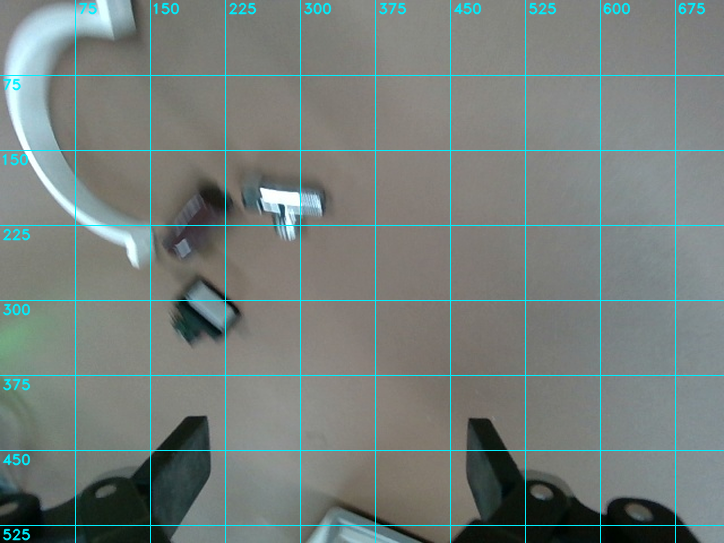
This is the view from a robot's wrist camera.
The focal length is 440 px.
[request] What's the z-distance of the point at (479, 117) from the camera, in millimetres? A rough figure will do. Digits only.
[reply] 277
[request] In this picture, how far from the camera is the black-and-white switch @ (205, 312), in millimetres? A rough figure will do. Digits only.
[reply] 367
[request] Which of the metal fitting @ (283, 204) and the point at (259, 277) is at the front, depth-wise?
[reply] metal fitting @ (283, 204)
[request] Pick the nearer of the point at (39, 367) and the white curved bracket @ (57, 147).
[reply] white curved bracket @ (57, 147)
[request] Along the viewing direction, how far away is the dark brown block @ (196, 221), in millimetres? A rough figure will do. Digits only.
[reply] 324
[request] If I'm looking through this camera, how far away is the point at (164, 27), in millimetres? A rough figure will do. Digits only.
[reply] 285
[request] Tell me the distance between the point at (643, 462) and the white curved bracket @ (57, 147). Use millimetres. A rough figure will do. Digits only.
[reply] 567
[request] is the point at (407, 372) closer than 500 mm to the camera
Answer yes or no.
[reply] Yes.
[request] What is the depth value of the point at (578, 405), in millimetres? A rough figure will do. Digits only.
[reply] 374
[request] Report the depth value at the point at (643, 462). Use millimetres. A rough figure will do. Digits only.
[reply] 393
